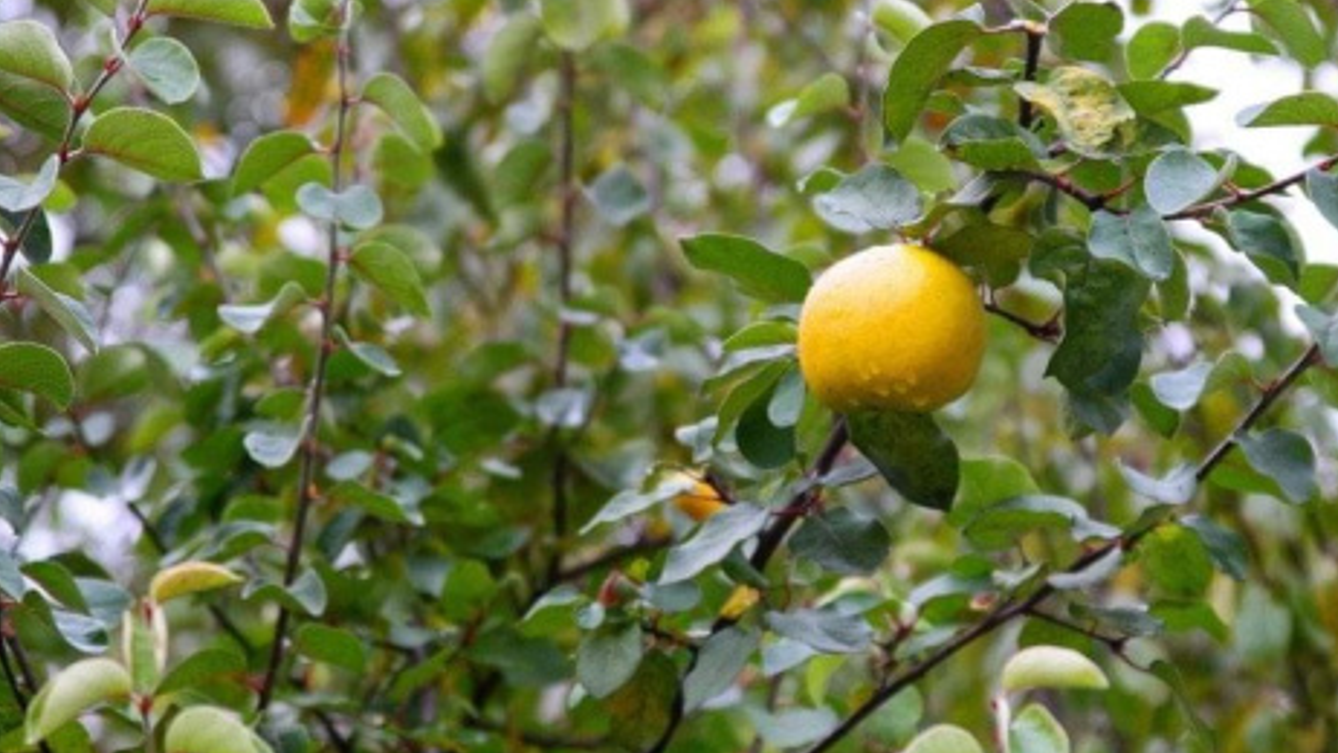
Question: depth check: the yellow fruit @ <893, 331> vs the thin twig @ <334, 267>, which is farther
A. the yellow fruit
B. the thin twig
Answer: B

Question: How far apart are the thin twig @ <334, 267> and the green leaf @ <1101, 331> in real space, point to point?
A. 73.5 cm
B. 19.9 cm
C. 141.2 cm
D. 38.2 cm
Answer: D

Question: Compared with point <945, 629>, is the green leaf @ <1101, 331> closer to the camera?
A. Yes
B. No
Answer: A

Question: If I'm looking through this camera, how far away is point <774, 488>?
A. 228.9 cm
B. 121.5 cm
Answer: B

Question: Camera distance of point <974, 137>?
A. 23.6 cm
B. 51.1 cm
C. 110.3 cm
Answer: C

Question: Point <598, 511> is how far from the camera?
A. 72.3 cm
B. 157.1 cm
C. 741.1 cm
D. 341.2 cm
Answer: B

